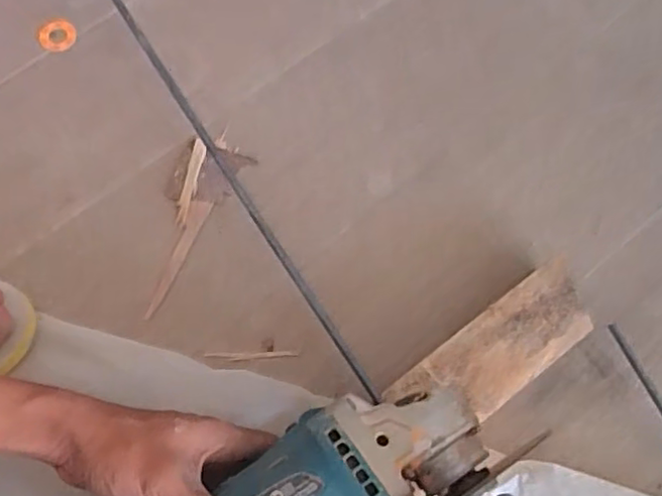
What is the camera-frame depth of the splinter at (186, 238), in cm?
50.3
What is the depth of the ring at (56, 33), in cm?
57.1
